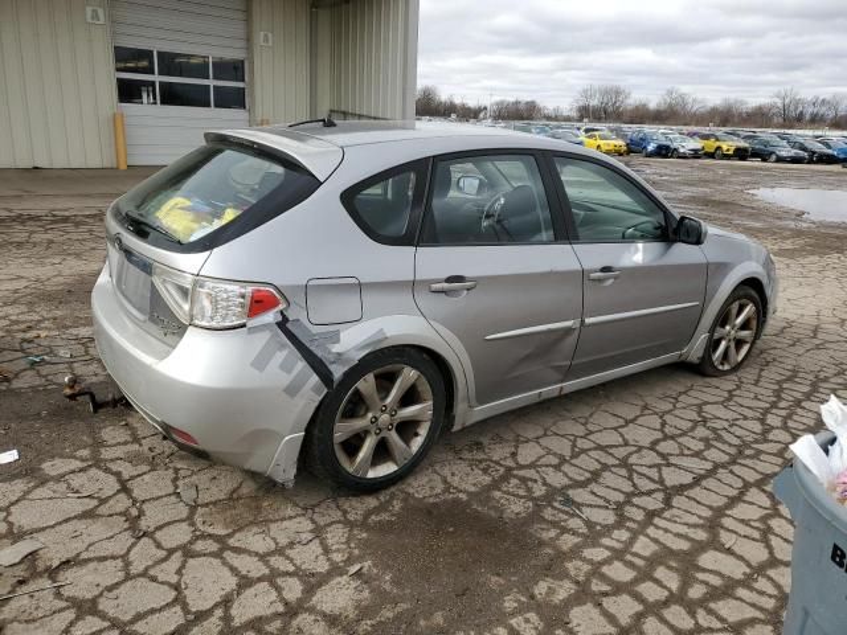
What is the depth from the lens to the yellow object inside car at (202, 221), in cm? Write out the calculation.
Edge pixels: (158, 209), (229, 221)
True size across the view ≈ 29.7 cm
Apparent size = √((229 − 158)² + (221 − 209)²) = 72 px
Focal length ≈ 670 px
Distance = focal length × true size / apparent size = 670 × 29.7 / 72 = 276.4 cm
